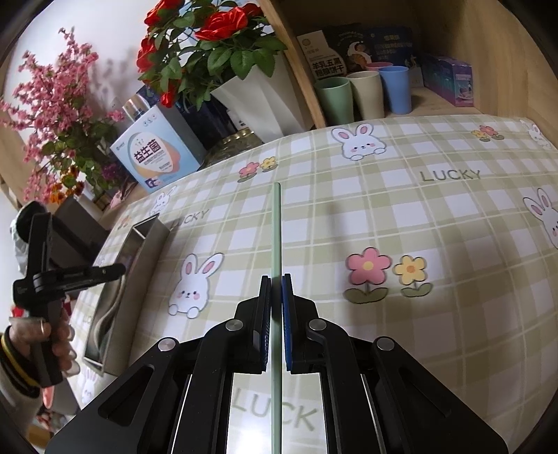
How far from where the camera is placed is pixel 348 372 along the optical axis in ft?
0.167

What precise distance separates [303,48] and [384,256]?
0.513 meters

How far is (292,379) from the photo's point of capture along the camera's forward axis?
0.140 metres

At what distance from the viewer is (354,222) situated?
215 mm

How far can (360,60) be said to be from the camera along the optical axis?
377 millimetres

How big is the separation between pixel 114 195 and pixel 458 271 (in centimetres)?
141.7

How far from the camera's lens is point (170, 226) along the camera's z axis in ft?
1.232

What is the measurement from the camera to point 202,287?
0.243m

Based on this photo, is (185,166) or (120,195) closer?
(185,166)

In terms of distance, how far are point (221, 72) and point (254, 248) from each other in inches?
12.18

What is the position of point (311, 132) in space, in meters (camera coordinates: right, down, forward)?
(0.064, -0.174, 0.348)

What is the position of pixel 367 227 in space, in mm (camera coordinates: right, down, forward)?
(93, -4, 204)

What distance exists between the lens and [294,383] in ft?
0.451

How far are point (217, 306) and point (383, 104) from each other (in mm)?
469

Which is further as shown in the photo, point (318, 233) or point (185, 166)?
point (185, 166)

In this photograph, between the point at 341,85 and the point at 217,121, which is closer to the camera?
the point at 341,85

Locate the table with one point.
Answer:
(453, 279)

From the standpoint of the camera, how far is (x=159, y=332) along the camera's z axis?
22.1 cm
